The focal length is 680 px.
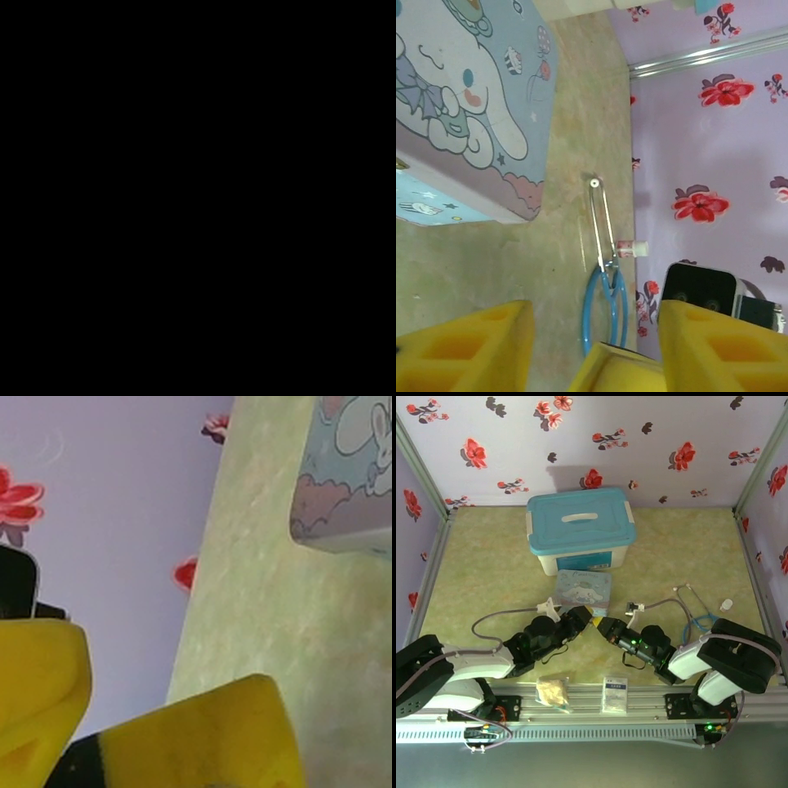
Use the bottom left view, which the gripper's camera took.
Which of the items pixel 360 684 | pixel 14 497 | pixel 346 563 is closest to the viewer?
pixel 360 684

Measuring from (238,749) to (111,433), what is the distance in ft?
2.171

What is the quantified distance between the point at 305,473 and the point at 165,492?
530 mm

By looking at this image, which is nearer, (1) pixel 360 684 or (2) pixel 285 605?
(1) pixel 360 684

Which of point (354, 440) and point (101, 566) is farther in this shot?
point (101, 566)

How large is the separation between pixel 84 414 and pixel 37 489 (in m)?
0.100

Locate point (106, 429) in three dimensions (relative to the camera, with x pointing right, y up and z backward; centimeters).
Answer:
(-10.0, 18.1, -74.4)

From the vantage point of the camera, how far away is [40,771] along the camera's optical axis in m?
0.097

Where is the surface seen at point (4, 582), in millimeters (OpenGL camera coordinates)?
(-55, 3, -195)

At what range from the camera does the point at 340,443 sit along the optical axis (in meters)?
0.212

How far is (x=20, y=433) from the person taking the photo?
2.360ft

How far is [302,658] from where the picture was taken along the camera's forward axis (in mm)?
381

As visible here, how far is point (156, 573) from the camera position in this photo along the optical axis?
0.744m

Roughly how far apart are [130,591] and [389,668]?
468mm

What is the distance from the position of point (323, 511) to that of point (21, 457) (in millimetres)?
566

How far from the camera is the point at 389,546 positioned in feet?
0.605

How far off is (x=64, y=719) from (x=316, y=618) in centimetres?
29.6

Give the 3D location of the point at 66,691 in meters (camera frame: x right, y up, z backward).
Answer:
(-0.017, -0.013, -0.092)

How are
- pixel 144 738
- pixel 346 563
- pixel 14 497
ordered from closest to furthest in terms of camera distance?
pixel 144 738 < pixel 346 563 < pixel 14 497

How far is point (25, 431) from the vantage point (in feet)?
2.365

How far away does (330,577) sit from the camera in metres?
0.372

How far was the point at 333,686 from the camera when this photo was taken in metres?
0.337
